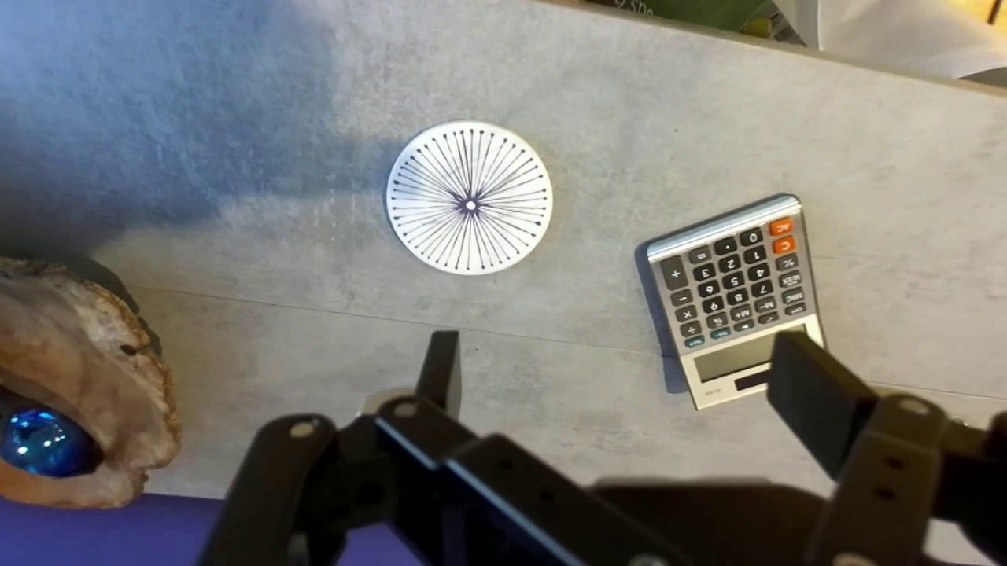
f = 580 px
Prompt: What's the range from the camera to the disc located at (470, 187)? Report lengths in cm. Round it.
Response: 36

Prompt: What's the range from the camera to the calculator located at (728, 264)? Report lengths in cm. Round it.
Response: 38

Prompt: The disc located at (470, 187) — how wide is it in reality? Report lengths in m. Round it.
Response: 0.10

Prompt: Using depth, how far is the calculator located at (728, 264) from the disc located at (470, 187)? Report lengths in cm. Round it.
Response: 18

